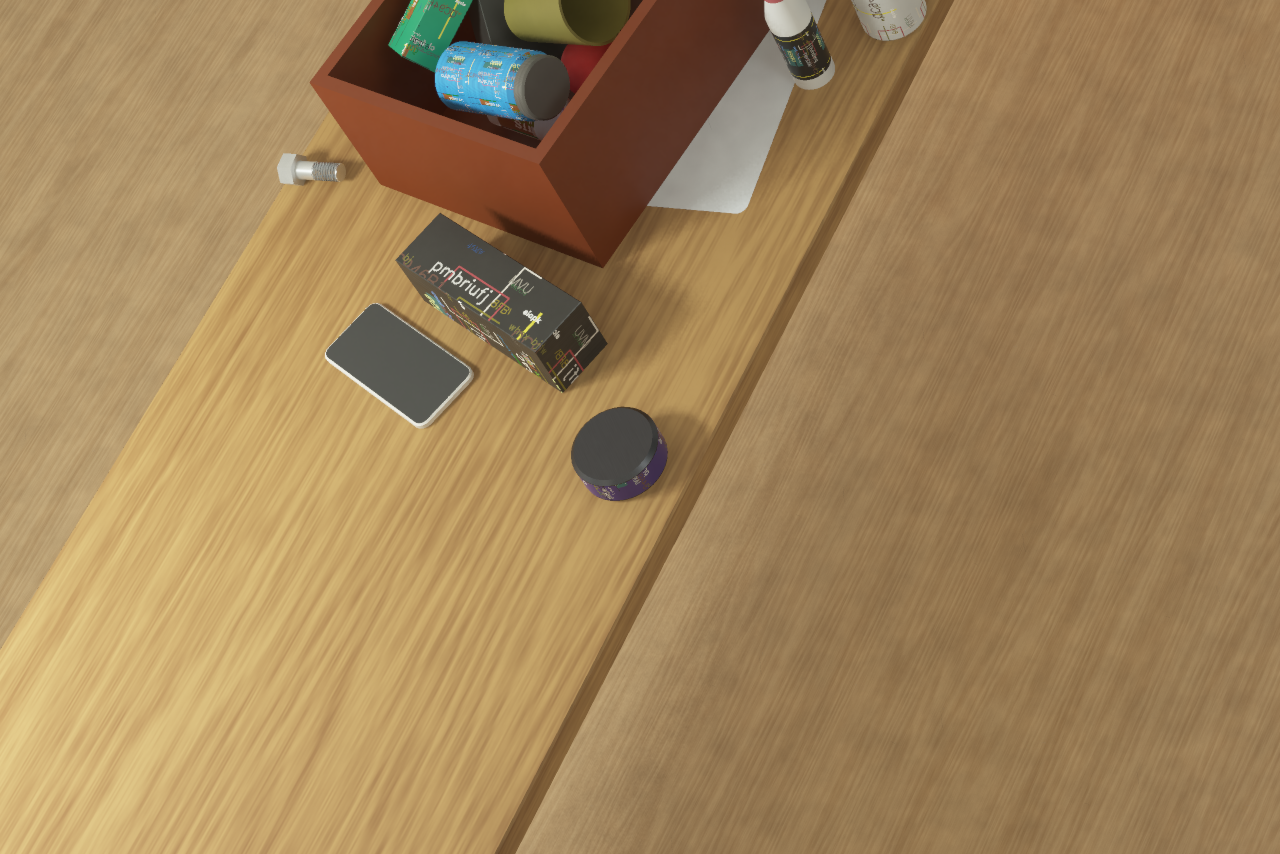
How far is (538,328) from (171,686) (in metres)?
0.482

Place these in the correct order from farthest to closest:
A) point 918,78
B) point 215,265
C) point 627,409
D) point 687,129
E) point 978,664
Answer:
point 215,265, point 918,78, point 978,664, point 687,129, point 627,409

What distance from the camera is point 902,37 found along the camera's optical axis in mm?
2672

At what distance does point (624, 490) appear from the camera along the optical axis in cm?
247.8

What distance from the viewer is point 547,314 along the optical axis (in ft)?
8.363

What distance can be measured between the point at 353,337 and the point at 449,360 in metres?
0.118

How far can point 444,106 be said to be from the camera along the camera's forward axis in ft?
9.299

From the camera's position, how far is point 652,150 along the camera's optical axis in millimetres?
2653

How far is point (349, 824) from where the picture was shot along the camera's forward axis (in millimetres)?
2412

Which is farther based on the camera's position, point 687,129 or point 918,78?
point 918,78

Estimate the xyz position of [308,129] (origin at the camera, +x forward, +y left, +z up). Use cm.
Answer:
(407.9, 49.6, 44.5)

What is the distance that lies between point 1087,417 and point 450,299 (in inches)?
40.79

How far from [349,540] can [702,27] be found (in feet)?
1.978

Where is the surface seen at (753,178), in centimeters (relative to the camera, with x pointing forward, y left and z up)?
(264.8, -11.0, 24.1)

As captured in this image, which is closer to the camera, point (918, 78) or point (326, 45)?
point (918, 78)

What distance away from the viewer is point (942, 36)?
374.7 cm

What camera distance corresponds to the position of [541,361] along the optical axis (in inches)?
100.13
